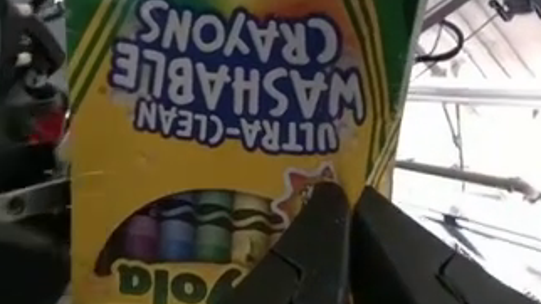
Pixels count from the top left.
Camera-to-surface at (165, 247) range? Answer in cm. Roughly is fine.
Roughly 12 cm.
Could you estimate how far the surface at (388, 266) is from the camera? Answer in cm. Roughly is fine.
Roughly 7 cm.
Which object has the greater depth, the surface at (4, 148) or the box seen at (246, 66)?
The surface at (4, 148).
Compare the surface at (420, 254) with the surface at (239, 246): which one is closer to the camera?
The surface at (420, 254).
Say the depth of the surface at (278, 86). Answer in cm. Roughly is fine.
Roughly 11 cm.
